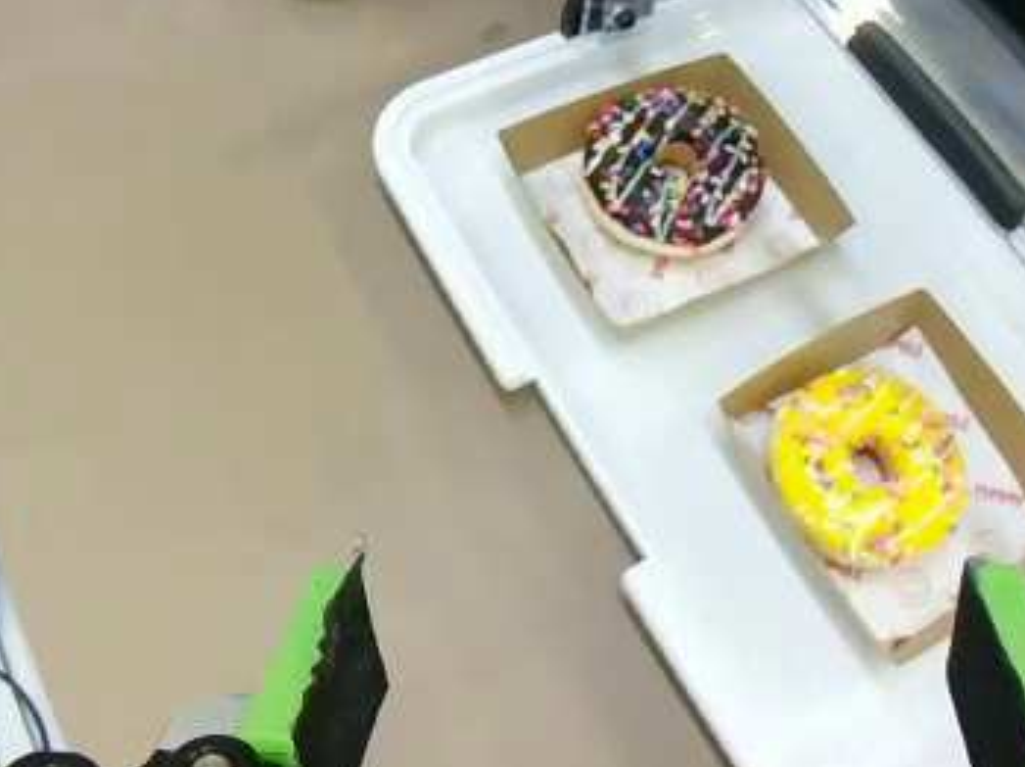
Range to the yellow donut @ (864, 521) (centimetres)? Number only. 44.1
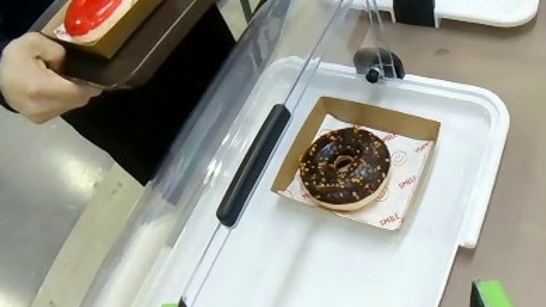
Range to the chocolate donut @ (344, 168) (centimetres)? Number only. 51.3
